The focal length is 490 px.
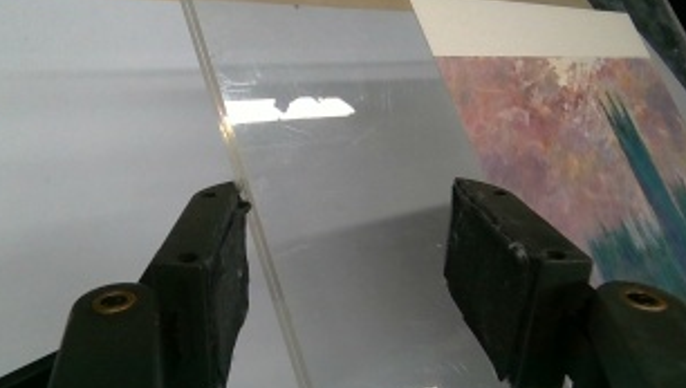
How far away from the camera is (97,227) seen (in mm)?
166

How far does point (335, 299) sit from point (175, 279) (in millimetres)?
125

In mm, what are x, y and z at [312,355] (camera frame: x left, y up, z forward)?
(11, -60, 177)

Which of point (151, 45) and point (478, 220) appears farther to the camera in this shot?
point (151, 45)

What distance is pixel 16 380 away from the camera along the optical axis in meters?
0.07

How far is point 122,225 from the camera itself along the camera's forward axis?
0.17 m

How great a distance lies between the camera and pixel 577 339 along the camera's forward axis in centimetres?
7.9

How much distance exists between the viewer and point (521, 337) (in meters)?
0.08

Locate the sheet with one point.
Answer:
[335, 153]

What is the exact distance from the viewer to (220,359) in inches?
3.19

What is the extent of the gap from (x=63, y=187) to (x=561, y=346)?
0.536 ft

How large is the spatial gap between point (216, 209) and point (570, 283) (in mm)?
65

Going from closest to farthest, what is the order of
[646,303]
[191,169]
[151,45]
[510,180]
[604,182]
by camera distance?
[646,303], [510,180], [604,182], [191,169], [151,45]

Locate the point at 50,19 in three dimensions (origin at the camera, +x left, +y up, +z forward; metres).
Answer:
(0.122, 0.073, 0.199)

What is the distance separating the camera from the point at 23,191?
0.16m

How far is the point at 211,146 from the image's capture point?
0.673 ft

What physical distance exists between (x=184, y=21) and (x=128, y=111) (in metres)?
0.06

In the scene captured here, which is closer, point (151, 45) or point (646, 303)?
point (646, 303)
